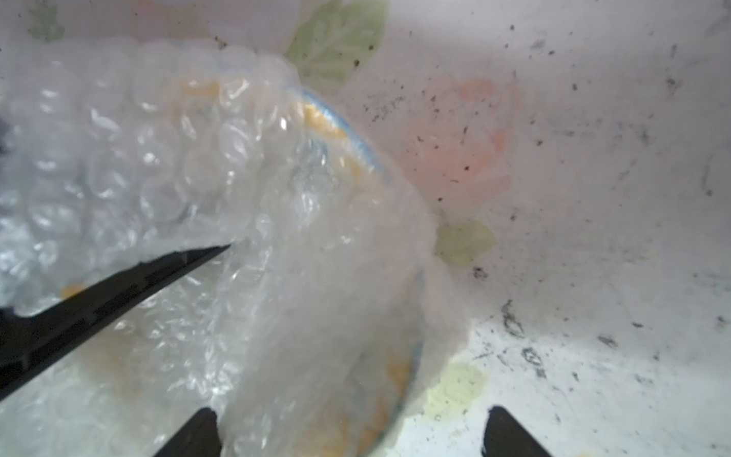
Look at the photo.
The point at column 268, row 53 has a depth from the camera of 14 centimeters.
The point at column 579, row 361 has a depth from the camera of 14 centimeters.
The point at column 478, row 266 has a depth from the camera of 14 centimeters.
